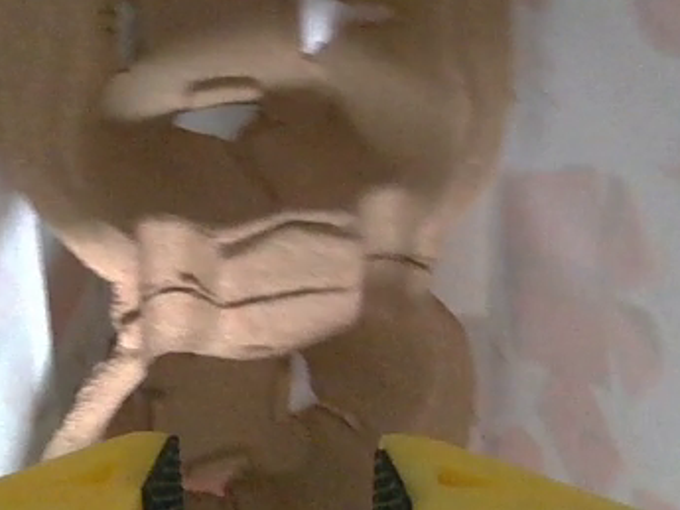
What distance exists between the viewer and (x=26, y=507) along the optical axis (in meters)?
0.071

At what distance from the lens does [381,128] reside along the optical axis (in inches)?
5.98

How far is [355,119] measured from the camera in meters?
0.152

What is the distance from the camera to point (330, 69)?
14.9cm

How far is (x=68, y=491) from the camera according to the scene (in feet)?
0.241
